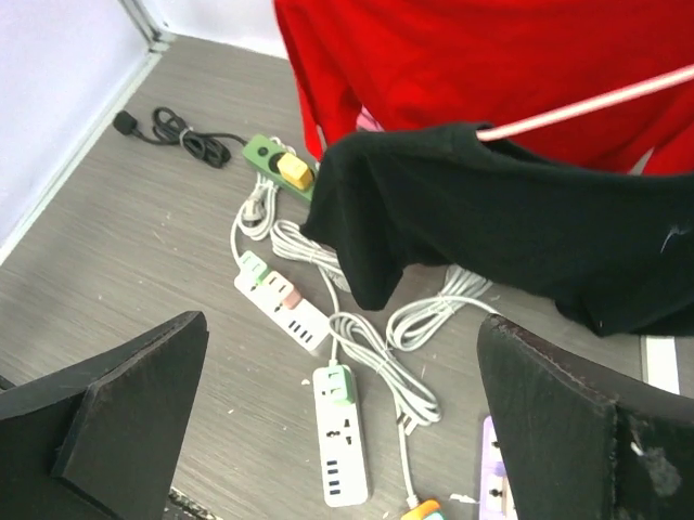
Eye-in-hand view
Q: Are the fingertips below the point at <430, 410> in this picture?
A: No
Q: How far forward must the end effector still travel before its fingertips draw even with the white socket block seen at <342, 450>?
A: Approximately 10.3 centimetres
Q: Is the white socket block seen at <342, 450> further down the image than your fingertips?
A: Yes
